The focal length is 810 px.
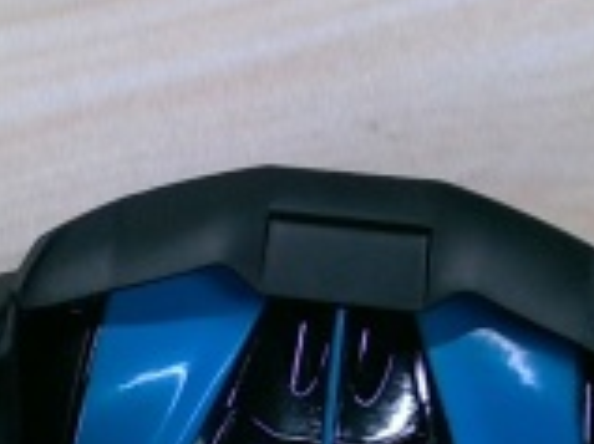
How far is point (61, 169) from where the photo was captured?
12.4 centimetres

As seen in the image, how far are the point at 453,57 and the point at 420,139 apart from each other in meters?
0.01

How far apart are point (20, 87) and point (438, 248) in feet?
0.26

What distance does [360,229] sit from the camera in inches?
3.12

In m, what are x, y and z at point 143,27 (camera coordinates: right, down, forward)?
(-0.025, -0.031, 0.132)

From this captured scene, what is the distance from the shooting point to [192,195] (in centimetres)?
8.2

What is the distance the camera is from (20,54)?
13.1 centimetres

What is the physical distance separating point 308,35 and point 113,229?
6.2 cm

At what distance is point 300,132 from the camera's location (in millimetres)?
126

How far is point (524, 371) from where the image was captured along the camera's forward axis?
0.08 metres

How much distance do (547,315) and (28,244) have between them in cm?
7.8

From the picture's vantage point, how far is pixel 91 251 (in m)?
0.08

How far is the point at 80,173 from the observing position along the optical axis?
124mm

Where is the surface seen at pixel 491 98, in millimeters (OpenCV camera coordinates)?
(29, -19, 128)

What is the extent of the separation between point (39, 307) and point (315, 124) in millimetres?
59

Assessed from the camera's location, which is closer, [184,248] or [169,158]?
[184,248]

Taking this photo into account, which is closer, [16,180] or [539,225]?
[539,225]

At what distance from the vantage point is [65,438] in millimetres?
75

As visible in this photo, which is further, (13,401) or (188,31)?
(188,31)

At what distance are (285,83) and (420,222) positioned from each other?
0.181ft

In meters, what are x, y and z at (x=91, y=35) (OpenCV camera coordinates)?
(-0.033, -0.030, 0.132)
